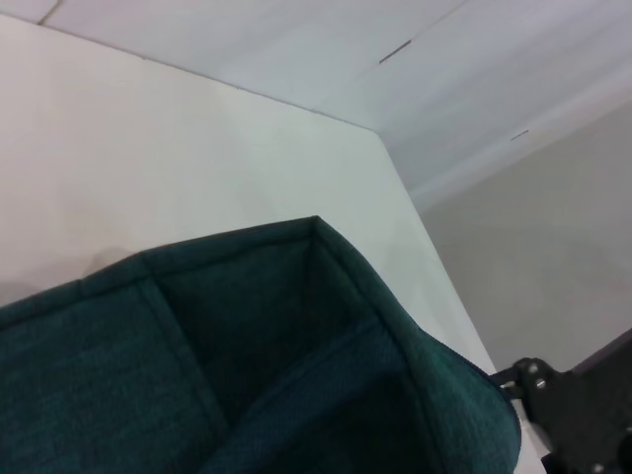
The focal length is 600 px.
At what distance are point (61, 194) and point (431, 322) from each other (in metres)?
0.53

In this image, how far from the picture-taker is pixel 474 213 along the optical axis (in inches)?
68.01

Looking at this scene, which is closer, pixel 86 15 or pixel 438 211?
pixel 86 15

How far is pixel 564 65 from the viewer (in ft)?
3.31

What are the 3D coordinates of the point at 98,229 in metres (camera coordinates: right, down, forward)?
(-0.135, -0.007, 0.384)

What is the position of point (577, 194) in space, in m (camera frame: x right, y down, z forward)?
(0.716, -0.124, 1.628)

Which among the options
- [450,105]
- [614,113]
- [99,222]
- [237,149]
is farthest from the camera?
[614,113]

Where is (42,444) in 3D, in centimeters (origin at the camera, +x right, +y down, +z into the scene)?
(-11.8, 9.0, 26.8)

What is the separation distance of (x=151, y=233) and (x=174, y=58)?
0.629 feet

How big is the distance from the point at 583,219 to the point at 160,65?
4.598 feet

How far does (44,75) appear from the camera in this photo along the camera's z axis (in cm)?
40.8

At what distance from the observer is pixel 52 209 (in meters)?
0.36

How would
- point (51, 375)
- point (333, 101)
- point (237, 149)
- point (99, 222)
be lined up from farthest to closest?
point (333, 101), point (237, 149), point (99, 222), point (51, 375)

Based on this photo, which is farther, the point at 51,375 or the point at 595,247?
the point at 595,247

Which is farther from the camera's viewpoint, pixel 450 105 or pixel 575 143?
pixel 575 143

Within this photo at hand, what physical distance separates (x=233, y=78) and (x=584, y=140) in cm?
128.6

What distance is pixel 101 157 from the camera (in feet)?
1.37

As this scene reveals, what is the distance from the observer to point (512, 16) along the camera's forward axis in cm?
73.5

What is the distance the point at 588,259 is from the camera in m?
1.64

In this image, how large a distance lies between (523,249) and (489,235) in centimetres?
9.9

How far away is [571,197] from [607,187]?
91 millimetres

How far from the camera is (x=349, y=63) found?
684 millimetres

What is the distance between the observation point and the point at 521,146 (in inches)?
59.70
